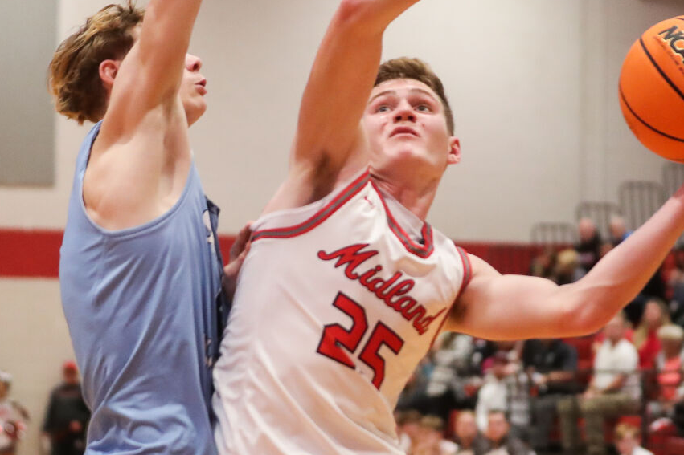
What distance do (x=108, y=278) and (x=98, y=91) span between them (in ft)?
1.62

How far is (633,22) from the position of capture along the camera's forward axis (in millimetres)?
22450

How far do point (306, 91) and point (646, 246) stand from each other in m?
0.72

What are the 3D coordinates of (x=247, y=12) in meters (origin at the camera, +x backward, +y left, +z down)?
(-21.38, 1.29, -2.96)

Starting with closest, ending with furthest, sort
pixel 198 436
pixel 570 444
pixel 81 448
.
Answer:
pixel 198 436 → pixel 570 444 → pixel 81 448

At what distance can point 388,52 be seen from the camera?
73.4 ft

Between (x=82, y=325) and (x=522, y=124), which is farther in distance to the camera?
(x=522, y=124)

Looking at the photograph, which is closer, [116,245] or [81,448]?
[116,245]

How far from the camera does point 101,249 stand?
2.93m

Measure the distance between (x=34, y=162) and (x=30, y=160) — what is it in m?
0.07

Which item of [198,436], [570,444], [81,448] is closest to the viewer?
[198,436]

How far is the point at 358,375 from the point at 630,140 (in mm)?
20267

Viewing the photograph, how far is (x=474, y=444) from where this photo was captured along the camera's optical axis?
1341 cm

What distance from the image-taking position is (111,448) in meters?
2.88

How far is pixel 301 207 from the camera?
2972 millimetres

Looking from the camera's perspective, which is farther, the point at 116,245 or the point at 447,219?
the point at 447,219

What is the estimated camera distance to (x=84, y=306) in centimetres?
296

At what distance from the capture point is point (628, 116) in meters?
3.35

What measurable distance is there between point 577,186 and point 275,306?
19.7m

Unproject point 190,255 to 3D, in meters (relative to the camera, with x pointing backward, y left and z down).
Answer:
(-2.96, 0.29, 0.05)

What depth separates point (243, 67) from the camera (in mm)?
21357

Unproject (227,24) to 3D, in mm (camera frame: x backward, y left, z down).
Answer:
(-21304, 1569, -2785)

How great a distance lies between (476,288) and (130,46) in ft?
2.86
